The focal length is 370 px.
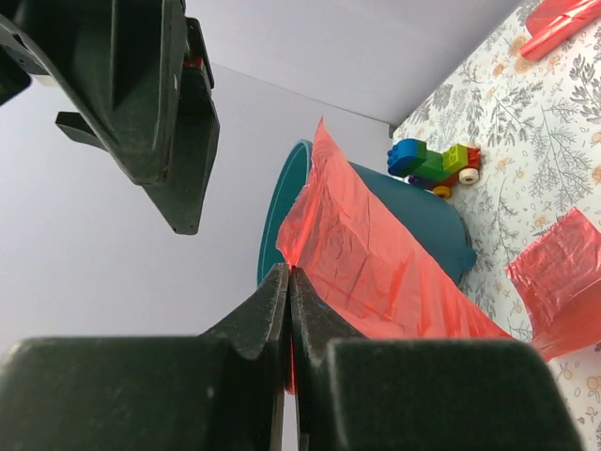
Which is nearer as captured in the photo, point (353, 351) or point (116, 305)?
point (353, 351)

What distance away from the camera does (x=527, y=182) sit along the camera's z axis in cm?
47.3

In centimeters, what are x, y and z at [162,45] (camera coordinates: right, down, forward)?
(-5.3, -7.4, 14.8)

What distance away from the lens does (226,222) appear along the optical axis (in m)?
0.716

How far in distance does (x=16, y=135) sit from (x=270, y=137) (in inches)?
18.94

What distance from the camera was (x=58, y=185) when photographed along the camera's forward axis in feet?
2.147

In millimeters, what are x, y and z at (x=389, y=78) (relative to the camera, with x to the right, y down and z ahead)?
(209, -326, 795)

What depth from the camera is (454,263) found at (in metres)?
0.518

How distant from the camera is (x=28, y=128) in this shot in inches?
26.57

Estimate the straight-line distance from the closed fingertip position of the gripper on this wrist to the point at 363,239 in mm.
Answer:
38

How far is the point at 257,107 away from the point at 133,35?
0.705 meters

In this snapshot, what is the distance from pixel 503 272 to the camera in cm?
47.4

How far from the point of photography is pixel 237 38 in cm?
76.6

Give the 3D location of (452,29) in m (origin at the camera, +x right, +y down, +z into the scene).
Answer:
(0.292, -0.366, 0.669)

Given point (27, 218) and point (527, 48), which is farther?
point (27, 218)

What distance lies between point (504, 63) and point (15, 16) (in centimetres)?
63.5

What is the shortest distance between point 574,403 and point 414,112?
2.053ft

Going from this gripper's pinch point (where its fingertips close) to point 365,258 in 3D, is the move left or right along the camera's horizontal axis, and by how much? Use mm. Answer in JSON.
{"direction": "right", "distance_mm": 33}

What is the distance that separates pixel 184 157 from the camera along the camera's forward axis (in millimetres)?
216

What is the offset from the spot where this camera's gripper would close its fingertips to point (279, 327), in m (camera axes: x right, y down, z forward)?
(-0.002, 0.004, -0.065)

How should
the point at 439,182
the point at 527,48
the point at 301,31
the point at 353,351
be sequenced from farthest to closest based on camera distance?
the point at 301,31 > the point at 439,182 > the point at 527,48 > the point at 353,351

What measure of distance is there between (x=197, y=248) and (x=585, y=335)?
0.571 metres

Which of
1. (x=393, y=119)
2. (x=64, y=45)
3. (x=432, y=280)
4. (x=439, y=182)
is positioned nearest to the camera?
(x=64, y=45)

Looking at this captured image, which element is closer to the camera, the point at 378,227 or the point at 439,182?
the point at 378,227

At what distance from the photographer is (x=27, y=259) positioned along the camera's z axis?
1.979ft

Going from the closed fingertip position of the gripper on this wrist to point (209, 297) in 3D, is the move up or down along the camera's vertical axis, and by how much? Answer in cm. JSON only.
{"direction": "down", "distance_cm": 10.4}

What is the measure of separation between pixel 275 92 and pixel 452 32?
0.384 meters
